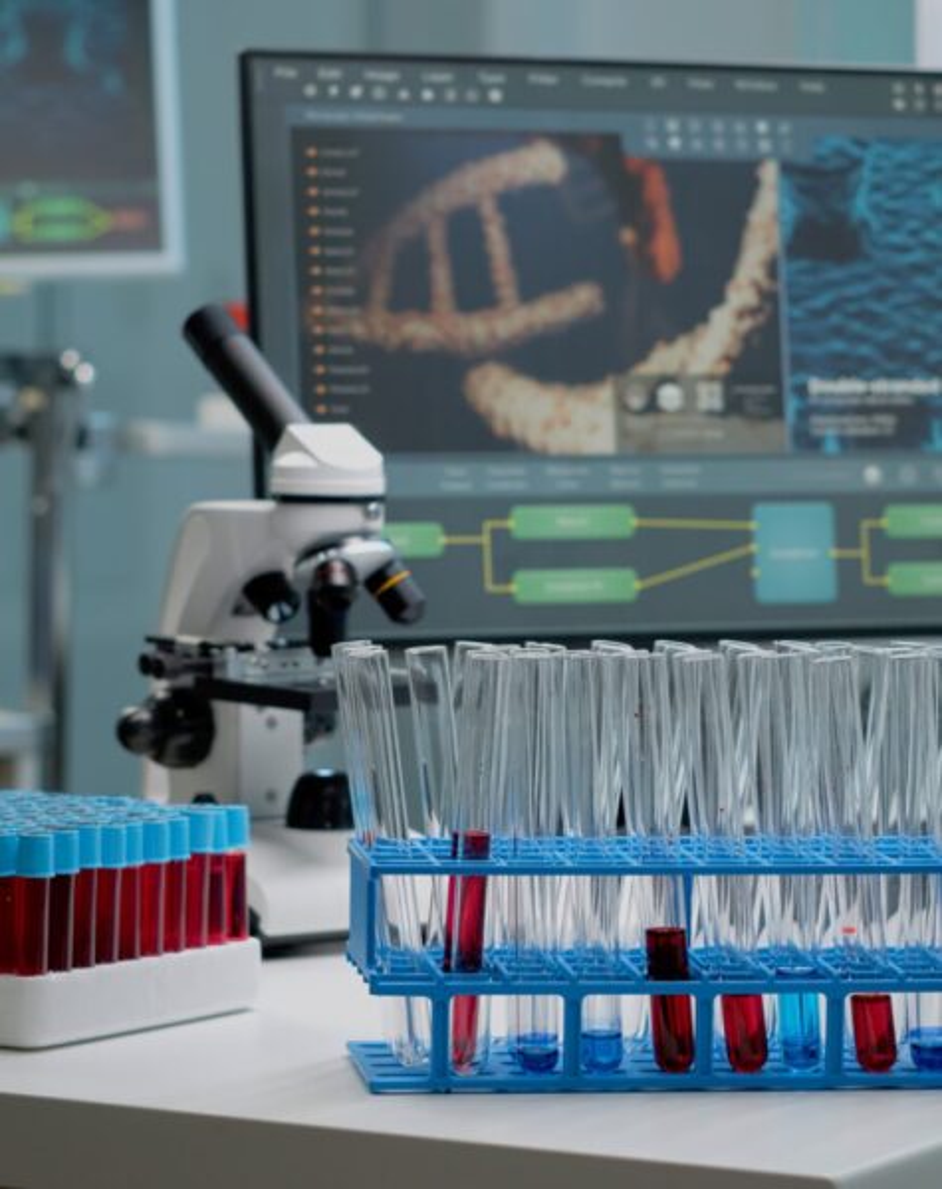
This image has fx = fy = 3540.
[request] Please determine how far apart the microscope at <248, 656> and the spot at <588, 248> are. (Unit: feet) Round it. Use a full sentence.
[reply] In the real scene, the microscope at <248, 656> and the spot at <588, 248> are separated by 1 foot, point to point.
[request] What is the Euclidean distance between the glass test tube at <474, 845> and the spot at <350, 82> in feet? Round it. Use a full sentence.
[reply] Taking depth into account, the glass test tube at <474, 845> and the spot at <350, 82> are 2 feet apart.
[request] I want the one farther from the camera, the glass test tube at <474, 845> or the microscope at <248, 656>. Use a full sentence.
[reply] Between the glass test tube at <474, 845> and the microscope at <248, 656>, the more distant from the lens is the microscope.
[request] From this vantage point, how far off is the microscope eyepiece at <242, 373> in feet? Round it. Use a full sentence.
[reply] In camera coordinates, the microscope eyepiece at <242, 373> has a depth of 6 feet.
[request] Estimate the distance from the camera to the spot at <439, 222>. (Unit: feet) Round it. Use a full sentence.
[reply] Along the camera's viewing axis, the spot at <439, 222> is 7 feet out.
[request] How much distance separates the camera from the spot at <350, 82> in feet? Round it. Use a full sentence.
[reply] Seen from the camera, the spot at <350, 82> lies at a depth of 7 feet.
